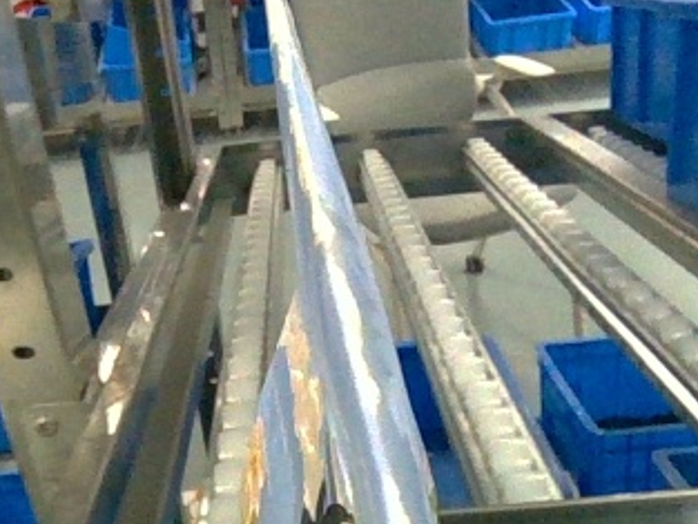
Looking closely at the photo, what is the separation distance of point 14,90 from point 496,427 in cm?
33.1

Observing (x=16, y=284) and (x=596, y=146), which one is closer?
(x=16, y=284)

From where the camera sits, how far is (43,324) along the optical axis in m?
0.489

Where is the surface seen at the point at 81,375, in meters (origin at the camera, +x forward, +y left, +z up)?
(0.515, 0.157, -0.067)

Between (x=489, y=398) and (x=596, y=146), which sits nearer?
(x=489, y=398)

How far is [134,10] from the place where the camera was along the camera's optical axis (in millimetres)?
1028

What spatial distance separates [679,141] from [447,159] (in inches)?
18.66

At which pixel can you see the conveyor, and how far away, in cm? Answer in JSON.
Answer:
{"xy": [438, 342], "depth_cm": 66.8}

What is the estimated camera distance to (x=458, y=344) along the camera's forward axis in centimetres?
65.7

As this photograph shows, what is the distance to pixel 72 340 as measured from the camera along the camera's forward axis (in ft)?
1.666

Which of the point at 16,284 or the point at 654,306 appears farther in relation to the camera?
the point at 654,306

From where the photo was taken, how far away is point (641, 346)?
682 millimetres

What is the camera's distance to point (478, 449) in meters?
0.532

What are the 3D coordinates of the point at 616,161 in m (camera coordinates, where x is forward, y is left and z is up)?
(1.029, -0.293, 0.108)

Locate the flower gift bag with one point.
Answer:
(349, 429)

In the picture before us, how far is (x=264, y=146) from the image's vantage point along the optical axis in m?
1.250

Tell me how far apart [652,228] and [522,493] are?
0.464 metres

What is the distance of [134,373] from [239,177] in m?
0.659

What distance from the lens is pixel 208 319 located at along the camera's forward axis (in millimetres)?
788
